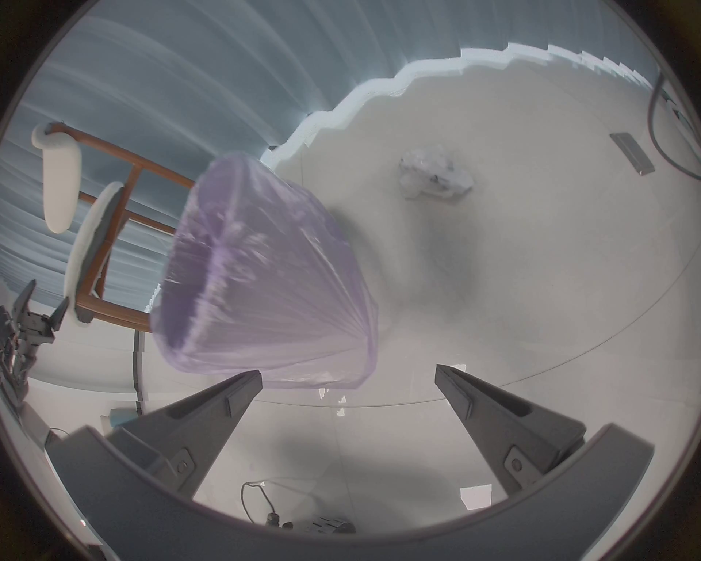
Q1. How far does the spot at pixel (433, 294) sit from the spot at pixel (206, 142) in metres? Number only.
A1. 0.774

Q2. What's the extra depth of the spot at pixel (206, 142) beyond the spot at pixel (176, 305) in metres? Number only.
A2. 0.248

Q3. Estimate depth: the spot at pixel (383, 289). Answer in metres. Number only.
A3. 0.303

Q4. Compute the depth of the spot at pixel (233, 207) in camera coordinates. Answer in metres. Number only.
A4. 0.107

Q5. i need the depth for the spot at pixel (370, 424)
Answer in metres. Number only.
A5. 0.255

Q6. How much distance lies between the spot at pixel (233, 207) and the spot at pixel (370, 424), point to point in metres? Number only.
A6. 0.332

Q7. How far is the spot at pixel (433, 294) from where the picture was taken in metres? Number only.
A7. 0.263

